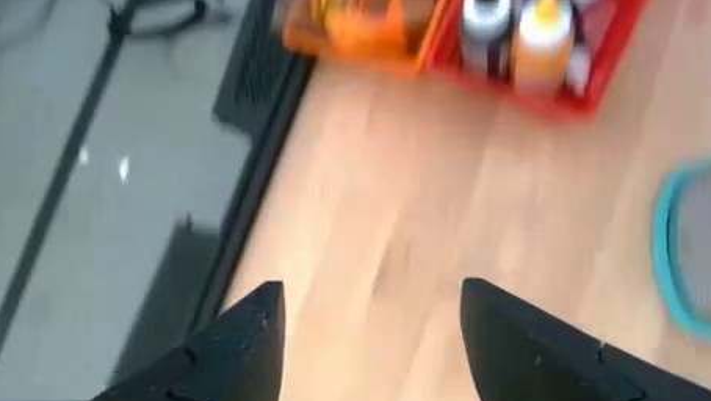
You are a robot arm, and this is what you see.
* **real distance the spot at (418, 60) to the spot at (630, 124) (metres):** 0.154
* **farther from lens, the spot at (418, 60) or the spot at (169, 124):** spot at (169, 124)
* **nearest pick (the spot at (480, 10), the spot at (412, 242)):** spot at (480, 10)
